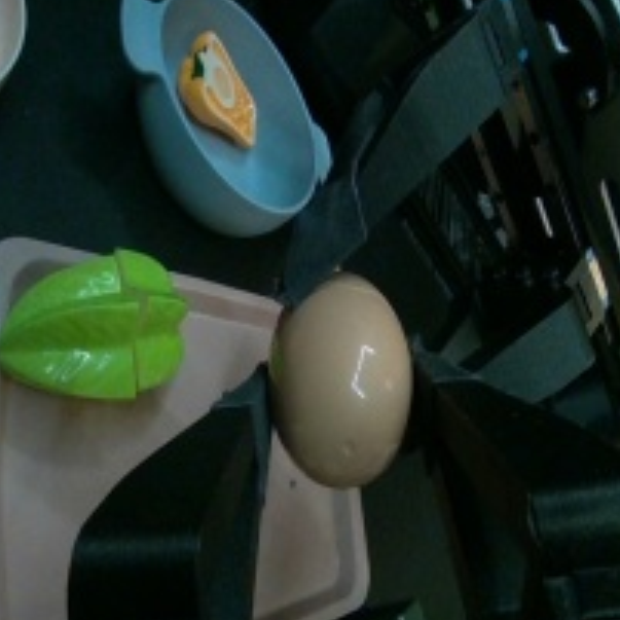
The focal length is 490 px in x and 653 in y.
Input: Depth reading at the surface at (137, 587)? No need to be exact.
Output: The distance from the camera to the surface at (137, 587) is 7cm.
Input: Please estimate how far the surface at (285, 149) lies from the surface at (609, 547). No need to be exact.
Output: In the real scene, the surface at (285, 149) and the surface at (609, 547) are separated by 33cm, point to point.
Input: Depth check: which is nearer the camera, the surface at (152, 618) or the surface at (285, 149)?
Output: Looking at the surface at (152, 618) and the surface at (285, 149), the camera sits closer to the surface at (152, 618).
Input: From the camera's point of view, which is nearer: the surface at (609, 547) or the surface at (337, 556)?
Output: Of the surface at (609, 547) and the surface at (337, 556), the lower depth value goes to the surface at (609, 547).
Input: Calculate the distance from the surface at (152, 618) to the surface at (112, 550). No need to be exact.
Output: Between the surface at (152, 618) and the surface at (112, 550), the distance is 1cm.
Input: Tell me how far into the scene the surface at (112, 550) sits, measured from the camera. No need to be exact.
Output: The depth at the surface at (112, 550) is 7cm.
Input: the depth at the surface at (143, 596)? No need to be exact.
Output: The surface at (143, 596) sits 7cm from the camera.
Input: How far do you reckon the surface at (337, 556) is from the surface at (143, 596)? No need to be exact.
Output: The 3D distance between the surface at (337, 556) and the surface at (143, 596) comes to 26cm.
